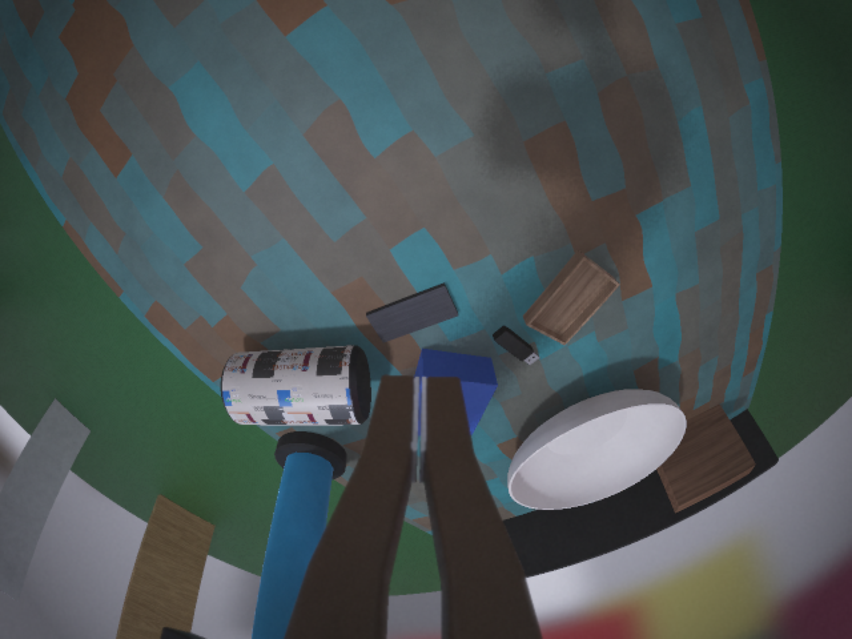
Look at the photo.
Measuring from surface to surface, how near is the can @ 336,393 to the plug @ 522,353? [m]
0.11 meters
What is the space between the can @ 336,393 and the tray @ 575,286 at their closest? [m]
0.14 meters
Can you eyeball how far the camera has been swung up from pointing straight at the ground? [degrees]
36°
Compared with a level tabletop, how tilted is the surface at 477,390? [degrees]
1°
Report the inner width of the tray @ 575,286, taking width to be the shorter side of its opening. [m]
0.04 meters
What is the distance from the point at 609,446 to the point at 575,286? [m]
0.28 meters
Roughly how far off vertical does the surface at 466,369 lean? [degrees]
0°
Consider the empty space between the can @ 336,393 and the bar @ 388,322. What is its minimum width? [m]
0.02 meters
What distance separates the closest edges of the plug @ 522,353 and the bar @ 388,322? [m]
0.04 meters
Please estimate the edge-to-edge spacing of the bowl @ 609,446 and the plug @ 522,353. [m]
0.06 meters
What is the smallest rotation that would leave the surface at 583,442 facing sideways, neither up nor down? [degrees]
90°
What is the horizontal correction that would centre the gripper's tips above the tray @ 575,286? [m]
0.15 meters
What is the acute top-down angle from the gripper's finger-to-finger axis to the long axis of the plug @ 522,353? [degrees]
39°
